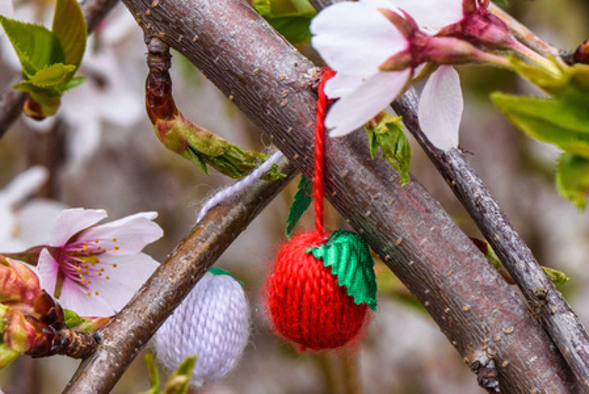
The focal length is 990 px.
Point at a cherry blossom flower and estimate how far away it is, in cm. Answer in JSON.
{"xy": [97, 260], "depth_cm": 25.6}
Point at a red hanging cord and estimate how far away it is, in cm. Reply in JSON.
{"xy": [320, 151], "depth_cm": 21.4}
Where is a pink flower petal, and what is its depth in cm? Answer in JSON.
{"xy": [365, 101], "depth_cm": 18.3}
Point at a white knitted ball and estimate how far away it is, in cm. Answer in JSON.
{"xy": [206, 328], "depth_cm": 24.4}
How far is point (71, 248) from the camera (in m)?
0.253
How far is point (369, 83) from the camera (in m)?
0.182
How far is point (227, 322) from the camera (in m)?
0.246
